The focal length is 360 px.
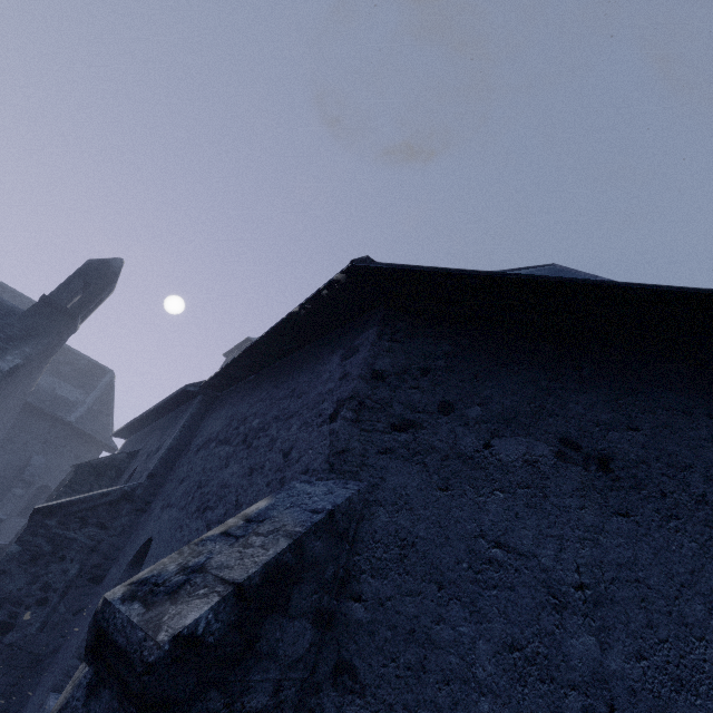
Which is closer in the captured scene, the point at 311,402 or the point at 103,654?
the point at 103,654

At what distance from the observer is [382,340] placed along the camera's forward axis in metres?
3.89

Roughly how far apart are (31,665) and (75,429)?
1911cm

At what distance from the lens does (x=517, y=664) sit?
216cm

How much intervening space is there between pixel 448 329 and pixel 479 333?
0.32 meters

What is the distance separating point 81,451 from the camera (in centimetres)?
2158

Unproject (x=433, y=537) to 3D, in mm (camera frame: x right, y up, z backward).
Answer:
(574, -1343, -2645)

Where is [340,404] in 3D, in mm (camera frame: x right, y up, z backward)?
(-162, -485, -3570)

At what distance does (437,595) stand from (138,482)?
6.94 metres

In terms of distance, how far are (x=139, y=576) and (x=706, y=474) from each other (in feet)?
12.7

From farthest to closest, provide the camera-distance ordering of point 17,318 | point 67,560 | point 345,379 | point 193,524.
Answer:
point 17,318, point 67,560, point 193,524, point 345,379

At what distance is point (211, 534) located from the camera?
2.41 m

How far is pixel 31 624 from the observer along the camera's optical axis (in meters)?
5.82

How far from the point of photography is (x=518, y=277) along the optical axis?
3.16 m

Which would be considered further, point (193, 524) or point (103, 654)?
point (193, 524)

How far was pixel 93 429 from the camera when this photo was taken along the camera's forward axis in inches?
863

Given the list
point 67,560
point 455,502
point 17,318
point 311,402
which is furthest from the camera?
point 17,318

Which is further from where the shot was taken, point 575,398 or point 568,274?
point 568,274

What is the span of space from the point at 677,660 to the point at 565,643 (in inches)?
23.2

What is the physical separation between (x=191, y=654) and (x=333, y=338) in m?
3.68

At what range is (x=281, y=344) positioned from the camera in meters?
5.67

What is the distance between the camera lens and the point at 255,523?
247 cm

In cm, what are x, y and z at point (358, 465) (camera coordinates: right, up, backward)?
(1, -94, -308)
